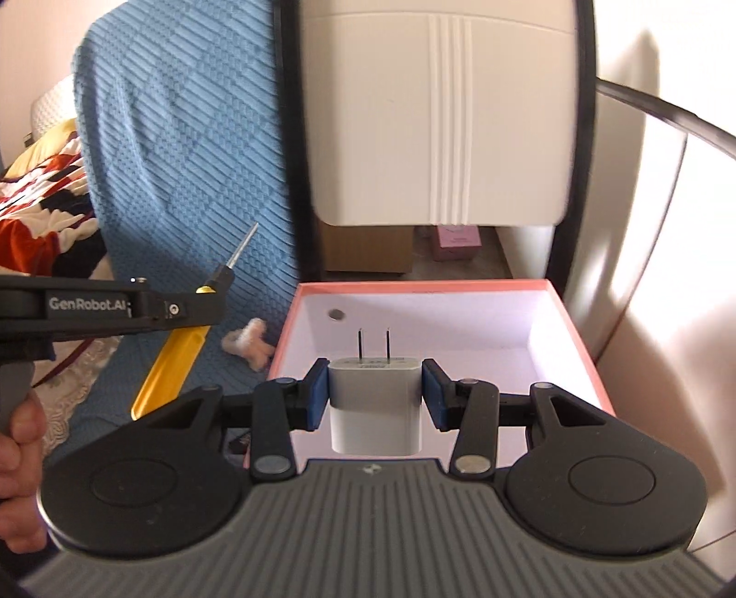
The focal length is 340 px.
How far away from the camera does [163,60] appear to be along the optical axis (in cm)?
28.9

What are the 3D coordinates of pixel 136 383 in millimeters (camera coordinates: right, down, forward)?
(-361, 151, 412)

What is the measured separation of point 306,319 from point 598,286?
18.02 inches

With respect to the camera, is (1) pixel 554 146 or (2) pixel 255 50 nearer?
(2) pixel 255 50

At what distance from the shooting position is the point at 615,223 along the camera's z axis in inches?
16.26

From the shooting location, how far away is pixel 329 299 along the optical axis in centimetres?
41.2

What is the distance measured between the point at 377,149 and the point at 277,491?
1.113 feet

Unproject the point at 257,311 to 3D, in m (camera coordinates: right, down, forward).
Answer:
(-0.163, 0.037, 0.460)

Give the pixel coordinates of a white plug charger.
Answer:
(375, 414)

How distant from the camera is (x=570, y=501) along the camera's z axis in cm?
4.2

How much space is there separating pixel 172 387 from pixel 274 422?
12.7 cm

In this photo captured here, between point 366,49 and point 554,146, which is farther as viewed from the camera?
point 554,146

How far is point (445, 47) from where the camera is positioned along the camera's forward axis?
0.904 ft

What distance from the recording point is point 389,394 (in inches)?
4.59

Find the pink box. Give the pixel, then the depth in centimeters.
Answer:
(577, 349), 30.1 centimeters

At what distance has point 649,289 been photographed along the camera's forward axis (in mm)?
346

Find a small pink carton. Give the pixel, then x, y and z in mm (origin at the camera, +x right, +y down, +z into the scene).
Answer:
(457, 242), at (307, -155, 1217)

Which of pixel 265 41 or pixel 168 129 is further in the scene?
pixel 168 129

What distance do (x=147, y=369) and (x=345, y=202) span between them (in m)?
0.395

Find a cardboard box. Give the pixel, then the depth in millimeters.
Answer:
[368,250], 1120 millimeters

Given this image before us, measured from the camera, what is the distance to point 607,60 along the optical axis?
14.90 inches
